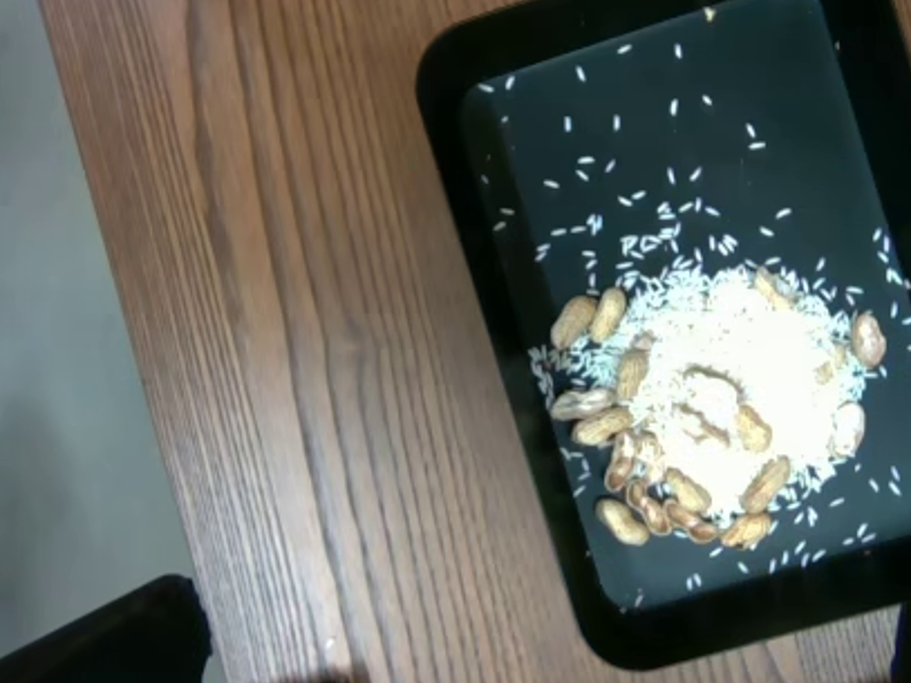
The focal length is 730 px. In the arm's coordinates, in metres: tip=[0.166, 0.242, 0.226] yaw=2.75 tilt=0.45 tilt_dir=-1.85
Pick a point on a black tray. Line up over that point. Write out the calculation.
Black tray: pixel (847, 169)
Where the gripper would land: (576, 430)
Gap right in the picture ≈ 0.116 m
Gap up in the picture ≈ 0.116 m
Picture right, in the arm's axes = (cos(yaw), sin(yaw)) = (cos(2.75), sin(2.75)) = (-0.924, 0.382)
Picture up, in the arm's axes = (-sin(yaw), cos(yaw)) = (-0.382, -0.924)
Move = gap right * picture right + gap up * picture up = 0.116 * (-0.924, 0.382) + 0.116 * (-0.382, -0.924) = (-0.151, -0.063) m
Goal = tip + move = (0.166, 0.242) + (-0.151, -0.063) = (0.015, 0.179) m
Distance to move = sqrt((-0.151)^2 + (-0.063)^2) = 0.164 m
Lined up already (within 0.02 m)? 0.164 >= 0.02, so no
